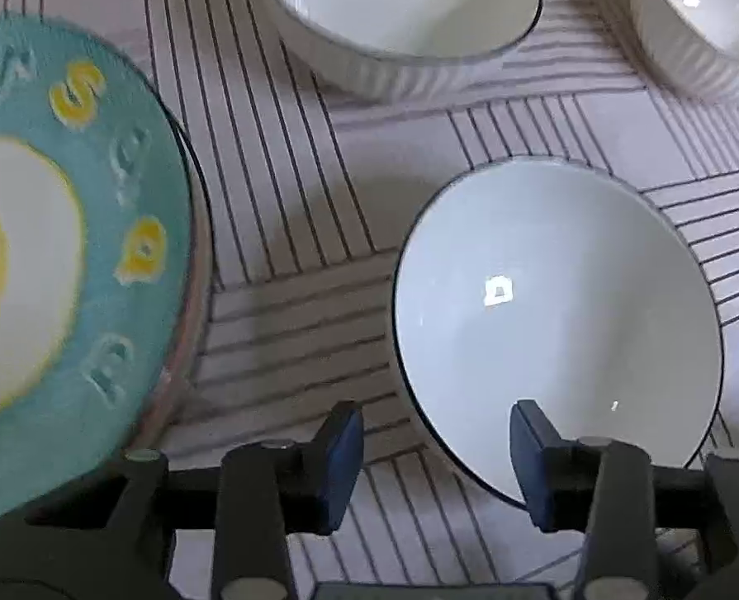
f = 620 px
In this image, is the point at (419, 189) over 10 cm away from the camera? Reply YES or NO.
YES

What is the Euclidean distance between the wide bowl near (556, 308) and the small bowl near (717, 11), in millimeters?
247 mm

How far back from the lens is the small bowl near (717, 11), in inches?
11.8 in

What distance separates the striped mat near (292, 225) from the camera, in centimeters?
23.1 cm

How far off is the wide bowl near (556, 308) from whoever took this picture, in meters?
0.206 m

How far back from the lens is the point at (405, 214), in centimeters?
24.0 cm

